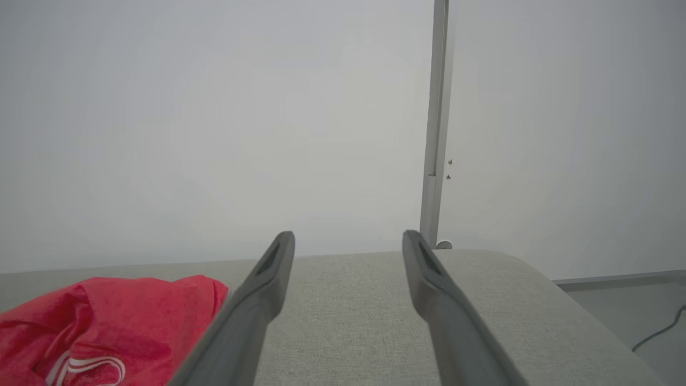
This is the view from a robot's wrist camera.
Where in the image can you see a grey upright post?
(437, 123)
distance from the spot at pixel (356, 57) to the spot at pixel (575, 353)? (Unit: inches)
approx. 21.9in
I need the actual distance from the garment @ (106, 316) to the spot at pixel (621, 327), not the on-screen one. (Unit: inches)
approx. 42.1in
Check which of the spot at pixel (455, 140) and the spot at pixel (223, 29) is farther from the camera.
the spot at pixel (455, 140)
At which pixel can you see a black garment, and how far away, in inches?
No black garment in view, so I can't say.
